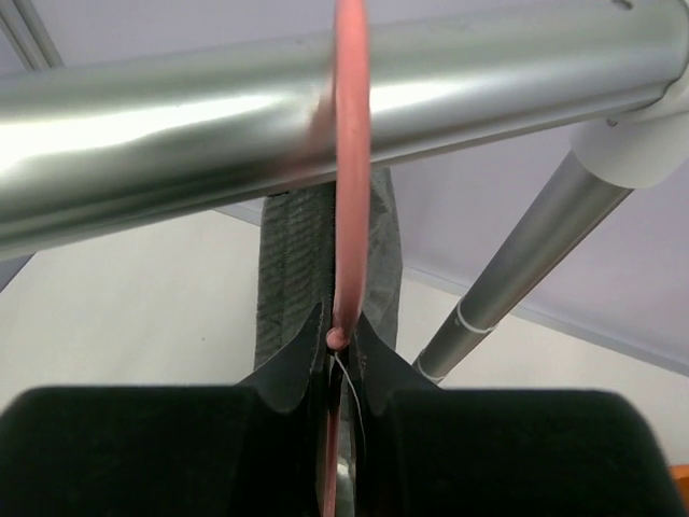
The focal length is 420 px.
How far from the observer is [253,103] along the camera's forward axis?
0.242 ft

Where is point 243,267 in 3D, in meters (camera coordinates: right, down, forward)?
(-0.145, 0.007, 0.593)

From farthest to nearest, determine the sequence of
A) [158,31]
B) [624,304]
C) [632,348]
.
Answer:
[632,348], [624,304], [158,31]

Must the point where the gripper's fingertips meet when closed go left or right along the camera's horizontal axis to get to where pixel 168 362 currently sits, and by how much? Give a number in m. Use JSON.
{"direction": "left", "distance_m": 0.217}

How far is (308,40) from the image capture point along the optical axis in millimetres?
81

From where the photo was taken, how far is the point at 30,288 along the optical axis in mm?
544

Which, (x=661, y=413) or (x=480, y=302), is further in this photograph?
(x=661, y=413)

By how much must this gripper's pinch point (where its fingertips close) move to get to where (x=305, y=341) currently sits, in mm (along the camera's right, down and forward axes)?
(-8, 1, -44)

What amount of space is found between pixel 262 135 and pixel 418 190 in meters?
0.436

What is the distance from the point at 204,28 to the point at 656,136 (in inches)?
17.09

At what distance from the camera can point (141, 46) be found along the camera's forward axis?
45.6cm

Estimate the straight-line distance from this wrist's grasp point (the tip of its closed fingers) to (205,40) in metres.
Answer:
0.393

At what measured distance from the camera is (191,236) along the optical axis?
61.0 cm

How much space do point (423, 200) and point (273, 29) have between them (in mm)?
246

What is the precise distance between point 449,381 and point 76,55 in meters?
0.613

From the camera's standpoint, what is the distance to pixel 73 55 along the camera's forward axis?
0.502 meters

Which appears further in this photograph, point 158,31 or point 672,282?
point 672,282

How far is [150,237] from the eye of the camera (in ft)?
1.978

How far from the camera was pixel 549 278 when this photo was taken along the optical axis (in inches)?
21.53

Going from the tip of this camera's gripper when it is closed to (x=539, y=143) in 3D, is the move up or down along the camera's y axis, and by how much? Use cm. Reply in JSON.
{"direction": "up", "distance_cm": 13.1}

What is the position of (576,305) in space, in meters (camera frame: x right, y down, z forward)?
(0.318, 0.059, 0.576)

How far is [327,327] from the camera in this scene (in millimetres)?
118

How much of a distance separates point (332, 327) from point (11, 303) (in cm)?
59.4

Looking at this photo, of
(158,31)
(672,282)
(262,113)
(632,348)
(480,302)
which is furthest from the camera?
(632,348)

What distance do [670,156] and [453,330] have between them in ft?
0.453

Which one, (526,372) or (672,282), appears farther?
(526,372)

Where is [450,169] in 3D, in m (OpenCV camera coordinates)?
(0.113, -0.100, 0.453)
